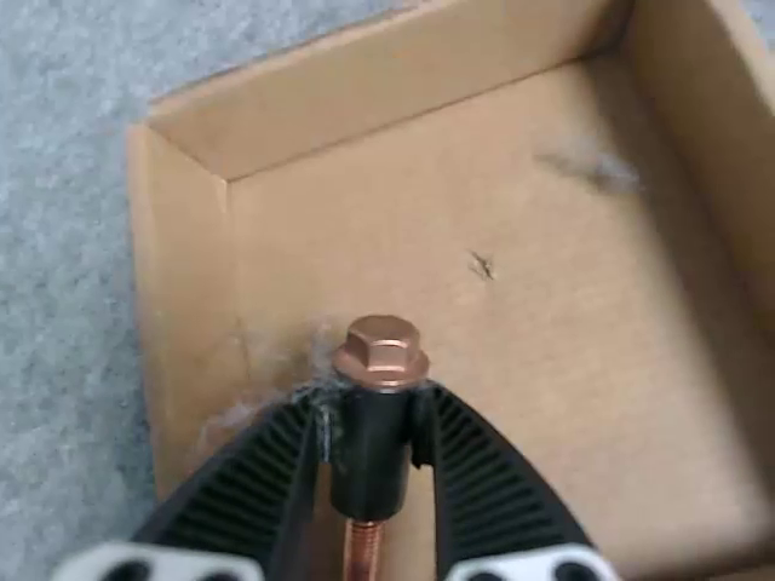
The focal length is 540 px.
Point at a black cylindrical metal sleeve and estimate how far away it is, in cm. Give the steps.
Location: (369, 459)
Opposite edges: (332, 451), (408, 457)
Apparent span = sqrt((408 - 332)**2 + (457 - 451)**2) = 76 px
True span ~ 1.7 cm
Depth = focal length * true span / apparent span = 540 * 1.7 / 76 = 12.1 cm
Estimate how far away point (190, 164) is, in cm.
18.2
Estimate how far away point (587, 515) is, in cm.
14.5
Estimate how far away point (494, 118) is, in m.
0.187
